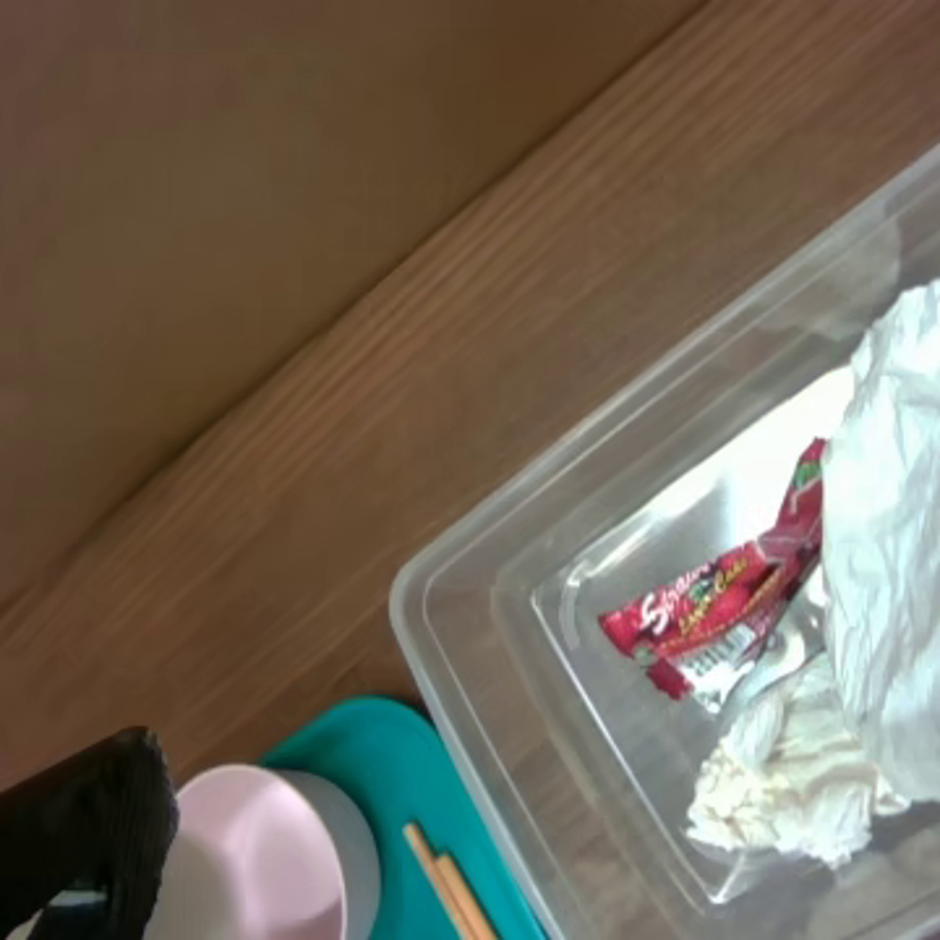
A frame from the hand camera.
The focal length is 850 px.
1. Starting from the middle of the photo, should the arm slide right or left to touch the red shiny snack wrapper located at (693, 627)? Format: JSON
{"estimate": "right"}
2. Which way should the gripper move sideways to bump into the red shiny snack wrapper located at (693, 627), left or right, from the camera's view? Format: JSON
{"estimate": "right"}
